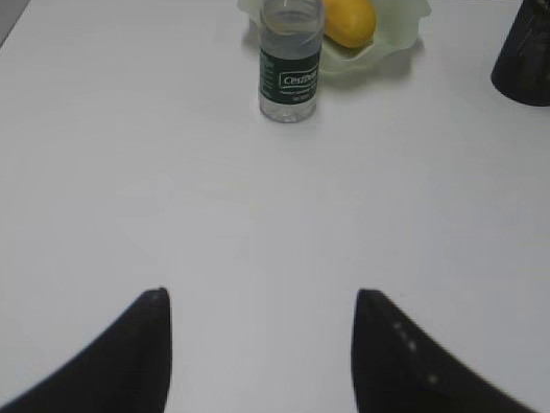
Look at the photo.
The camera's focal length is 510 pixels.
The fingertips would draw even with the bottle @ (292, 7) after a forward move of 36.5 centimeters.
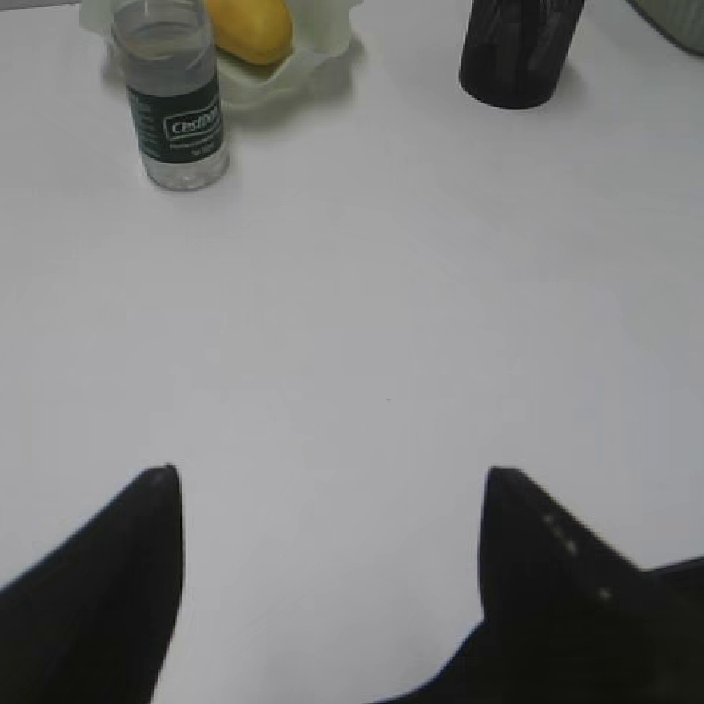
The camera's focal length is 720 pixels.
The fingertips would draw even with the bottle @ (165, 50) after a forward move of 35.0 centimeters.
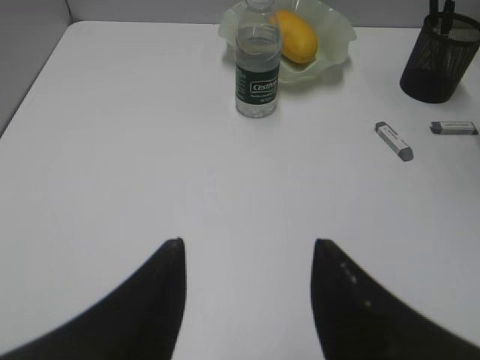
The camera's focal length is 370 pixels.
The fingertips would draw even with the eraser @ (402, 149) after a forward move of 34.7 centimeters.
